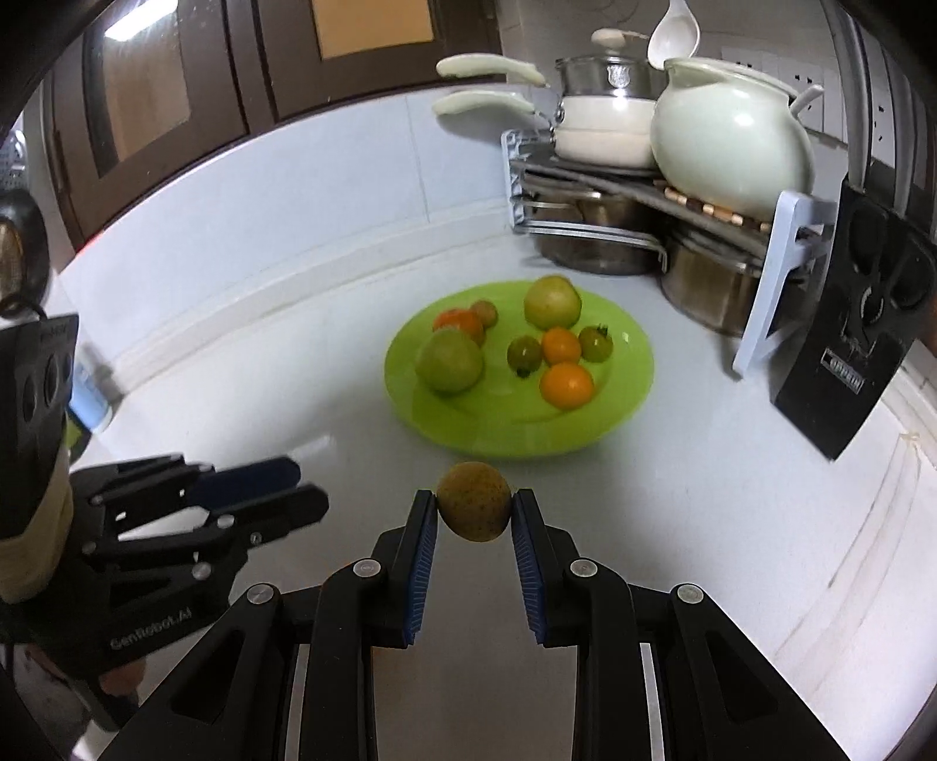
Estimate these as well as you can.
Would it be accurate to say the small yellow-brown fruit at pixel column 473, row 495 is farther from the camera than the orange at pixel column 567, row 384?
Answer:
no
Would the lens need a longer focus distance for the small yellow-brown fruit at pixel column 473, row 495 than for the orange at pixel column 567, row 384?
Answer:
no
